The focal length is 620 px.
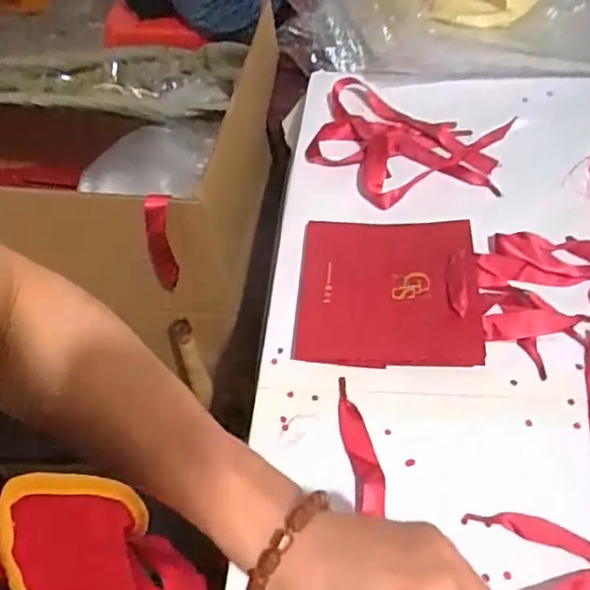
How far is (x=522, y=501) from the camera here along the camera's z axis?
0.41 meters

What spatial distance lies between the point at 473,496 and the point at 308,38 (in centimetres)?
66.7

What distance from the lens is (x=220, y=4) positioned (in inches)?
53.86

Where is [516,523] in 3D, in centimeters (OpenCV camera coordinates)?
(14.4, 14.9, 40.3)

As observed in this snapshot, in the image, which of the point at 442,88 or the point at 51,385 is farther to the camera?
the point at 442,88

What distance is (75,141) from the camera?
0.87 metres

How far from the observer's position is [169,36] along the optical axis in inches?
56.69

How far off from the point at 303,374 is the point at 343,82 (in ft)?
1.09

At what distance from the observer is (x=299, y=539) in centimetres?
25.6

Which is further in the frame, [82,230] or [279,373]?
[82,230]

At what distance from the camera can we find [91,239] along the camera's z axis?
2.015ft

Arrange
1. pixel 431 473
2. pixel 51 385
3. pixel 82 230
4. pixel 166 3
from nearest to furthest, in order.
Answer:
pixel 51 385 < pixel 431 473 < pixel 82 230 < pixel 166 3

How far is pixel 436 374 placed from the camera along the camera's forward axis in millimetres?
467

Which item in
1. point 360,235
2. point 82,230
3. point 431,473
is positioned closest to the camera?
point 431,473

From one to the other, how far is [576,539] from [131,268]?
458mm

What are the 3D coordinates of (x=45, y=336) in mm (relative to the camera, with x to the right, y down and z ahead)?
(-121, 20, 300)

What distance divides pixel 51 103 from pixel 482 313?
64.1 cm

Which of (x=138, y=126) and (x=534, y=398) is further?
(x=138, y=126)

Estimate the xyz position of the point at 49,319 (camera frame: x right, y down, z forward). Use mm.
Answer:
(-119, 12, 301)

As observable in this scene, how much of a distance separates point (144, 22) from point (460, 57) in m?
1.05

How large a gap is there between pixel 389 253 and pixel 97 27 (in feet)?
8.34

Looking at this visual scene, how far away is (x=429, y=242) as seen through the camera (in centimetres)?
52.2

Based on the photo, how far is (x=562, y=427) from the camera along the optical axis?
440mm
